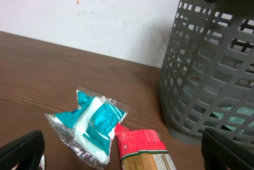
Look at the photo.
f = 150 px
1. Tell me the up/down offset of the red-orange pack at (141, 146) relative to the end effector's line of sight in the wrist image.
12.4cm down.
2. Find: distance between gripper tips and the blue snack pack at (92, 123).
15.7cm.
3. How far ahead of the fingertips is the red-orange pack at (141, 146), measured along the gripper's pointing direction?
10.6cm.
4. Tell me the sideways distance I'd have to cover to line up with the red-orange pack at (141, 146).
4.0cm right.
